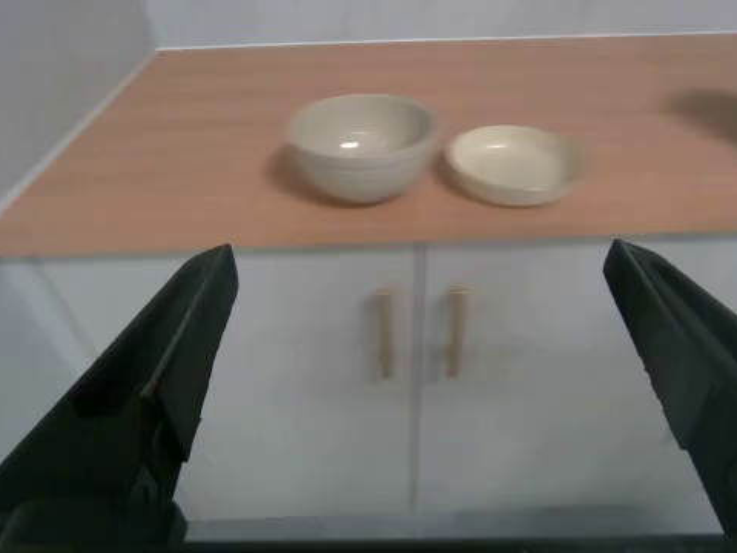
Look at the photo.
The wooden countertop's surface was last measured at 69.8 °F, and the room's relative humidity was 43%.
What's the z-distance of the cabinet doors @ column 412, row 346 from the camera? Tell me briefly.
=> That's 59.5 cm.
Using depth, how far is point column 68, row 303 from the shallow dish @ column 513, row 162? Tell me briefly.
=> Just about 50.0 cm.
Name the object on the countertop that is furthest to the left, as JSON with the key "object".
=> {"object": "deep bowl"}
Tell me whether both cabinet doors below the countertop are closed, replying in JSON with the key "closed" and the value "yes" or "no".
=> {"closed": "yes"}
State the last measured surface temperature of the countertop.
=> The countertop's surface was last measured at 69.8 °F.
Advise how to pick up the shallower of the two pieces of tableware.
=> Grip its rim gently, keeping it level.
Judging from the image, how far is the cabinet doors @ column 412, row 346 from the deep bowl @ column 363, row 145? Tell me briefly.
=> Around 23.9 cm, point to point.
